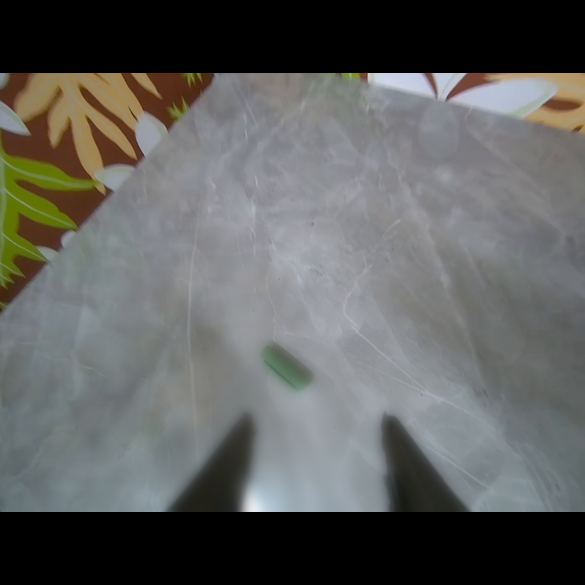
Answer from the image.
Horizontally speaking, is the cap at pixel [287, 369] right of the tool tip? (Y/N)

N

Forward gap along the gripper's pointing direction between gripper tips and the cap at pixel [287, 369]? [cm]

12.6 centimeters

